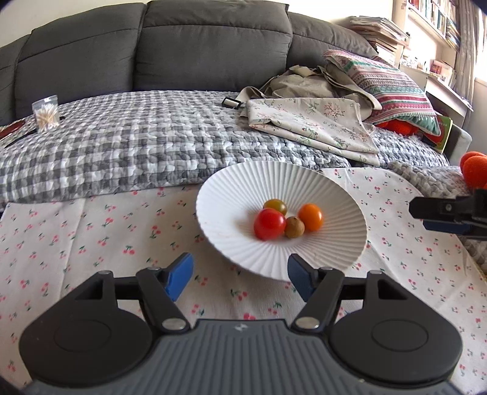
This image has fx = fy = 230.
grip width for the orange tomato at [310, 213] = 2.8 centimetres
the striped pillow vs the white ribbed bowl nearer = the white ribbed bowl
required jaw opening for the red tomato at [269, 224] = 3.7 centimetres
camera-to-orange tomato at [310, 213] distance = 27.8 centimetres
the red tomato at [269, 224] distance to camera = 26.1 centimetres
